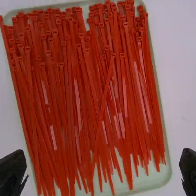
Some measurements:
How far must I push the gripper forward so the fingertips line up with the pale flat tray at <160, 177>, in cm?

About 15.0 cm along the axis.

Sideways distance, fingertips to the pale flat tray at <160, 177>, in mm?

About 118 mm right.

